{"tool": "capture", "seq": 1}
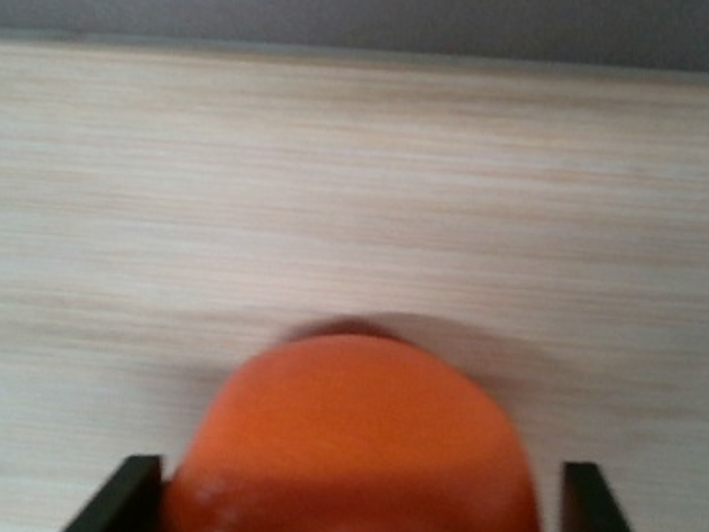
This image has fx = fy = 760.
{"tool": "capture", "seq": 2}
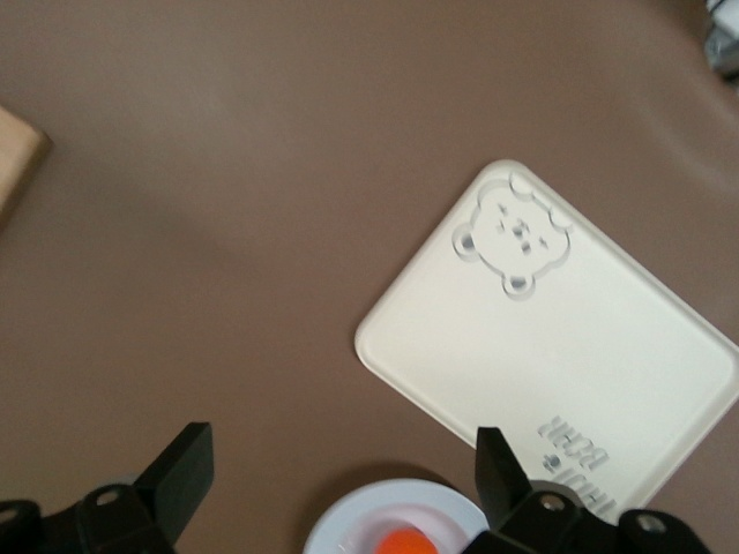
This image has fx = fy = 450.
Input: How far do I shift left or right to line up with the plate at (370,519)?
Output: 0.6 centimeters right.
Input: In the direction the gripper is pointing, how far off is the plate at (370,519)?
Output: 30.2 centimeters.
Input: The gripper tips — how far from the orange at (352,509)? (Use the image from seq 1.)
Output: 4.3 centimeters.
